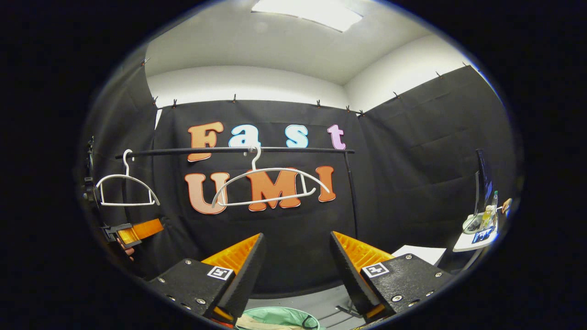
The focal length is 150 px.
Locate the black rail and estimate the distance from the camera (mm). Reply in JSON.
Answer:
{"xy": [229, 149], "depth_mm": 436}

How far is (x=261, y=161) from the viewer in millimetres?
1032

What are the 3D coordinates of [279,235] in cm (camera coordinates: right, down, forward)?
(-10.0, 52.2, 90.5)

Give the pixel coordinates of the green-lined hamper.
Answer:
[280, 314]

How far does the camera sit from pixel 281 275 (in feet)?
2.669

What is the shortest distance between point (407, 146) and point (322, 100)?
177.6 cm

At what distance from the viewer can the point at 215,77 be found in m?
1.455

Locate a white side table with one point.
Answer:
[473, 240]

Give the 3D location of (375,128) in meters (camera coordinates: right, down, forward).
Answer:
(0.930, -0.530, 1.445)

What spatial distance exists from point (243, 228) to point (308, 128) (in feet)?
3.516

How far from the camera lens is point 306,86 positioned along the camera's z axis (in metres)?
2.245

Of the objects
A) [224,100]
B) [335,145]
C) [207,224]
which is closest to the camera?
[207,224]

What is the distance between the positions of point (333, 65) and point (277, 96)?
4.477ft

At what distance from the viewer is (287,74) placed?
2.142 meters

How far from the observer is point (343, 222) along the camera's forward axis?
1.097 metres

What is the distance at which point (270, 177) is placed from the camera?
1.012m

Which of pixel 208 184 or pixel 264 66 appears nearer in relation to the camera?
pixel 208 184

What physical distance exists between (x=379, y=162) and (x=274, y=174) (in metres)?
1.117

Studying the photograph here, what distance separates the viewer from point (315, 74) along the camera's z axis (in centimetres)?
231.3

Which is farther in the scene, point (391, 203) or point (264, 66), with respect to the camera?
point (264, 66)
